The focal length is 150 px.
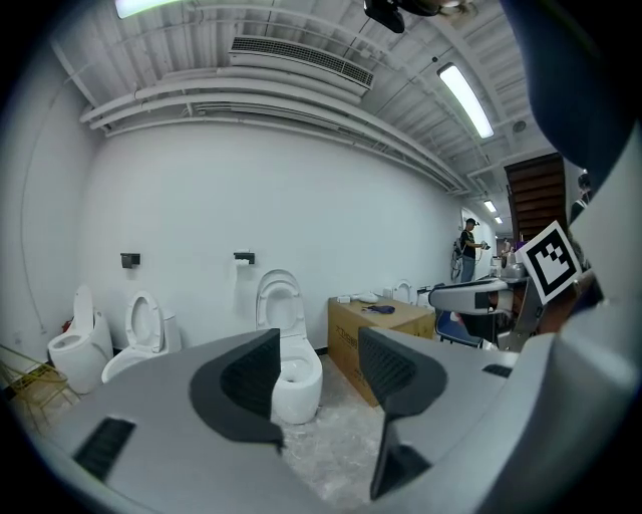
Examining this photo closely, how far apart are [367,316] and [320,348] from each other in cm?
84.6

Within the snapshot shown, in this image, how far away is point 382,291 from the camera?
184.1cm

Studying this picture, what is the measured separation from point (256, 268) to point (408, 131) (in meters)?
2.54

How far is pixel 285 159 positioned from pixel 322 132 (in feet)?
1.99

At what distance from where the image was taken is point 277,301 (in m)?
1.14

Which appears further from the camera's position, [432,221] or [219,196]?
[432,221]

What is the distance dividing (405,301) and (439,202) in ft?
7.59

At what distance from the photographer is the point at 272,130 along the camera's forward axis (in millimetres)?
1294

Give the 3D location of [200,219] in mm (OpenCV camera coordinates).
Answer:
(-1046, -334, 1087)

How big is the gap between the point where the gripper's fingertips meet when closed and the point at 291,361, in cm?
116.4

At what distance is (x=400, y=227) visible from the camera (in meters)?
1.99

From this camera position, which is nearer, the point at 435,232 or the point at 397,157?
the point at 397,157

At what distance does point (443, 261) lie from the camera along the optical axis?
99.27 inches

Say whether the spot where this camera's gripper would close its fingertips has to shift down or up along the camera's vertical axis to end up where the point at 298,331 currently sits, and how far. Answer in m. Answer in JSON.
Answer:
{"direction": "down", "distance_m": 0.528}

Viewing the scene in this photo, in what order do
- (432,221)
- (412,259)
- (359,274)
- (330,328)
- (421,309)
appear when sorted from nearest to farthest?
(421,309) → (330,328) → (359,274) → (412,259) → (432,221)

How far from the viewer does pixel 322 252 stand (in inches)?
59.98

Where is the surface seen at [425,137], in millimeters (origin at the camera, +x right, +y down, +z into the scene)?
(1484, -1720, 1556)

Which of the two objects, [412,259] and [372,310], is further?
[412,259]

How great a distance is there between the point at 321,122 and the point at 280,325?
2.08 m

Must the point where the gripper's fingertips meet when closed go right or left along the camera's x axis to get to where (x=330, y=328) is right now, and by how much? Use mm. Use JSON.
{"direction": "right", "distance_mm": 86}

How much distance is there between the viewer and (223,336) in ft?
3.79

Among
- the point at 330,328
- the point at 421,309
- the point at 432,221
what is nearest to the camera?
the point at 421,309

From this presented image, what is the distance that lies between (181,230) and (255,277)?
790mm

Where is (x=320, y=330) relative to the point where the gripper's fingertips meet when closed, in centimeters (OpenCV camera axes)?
(-1.6, 72.3, 141.1)

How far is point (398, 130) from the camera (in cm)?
140.7

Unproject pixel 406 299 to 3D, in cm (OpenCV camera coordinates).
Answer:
(104.0, 50.9, 167.0)

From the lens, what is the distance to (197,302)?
1.08m
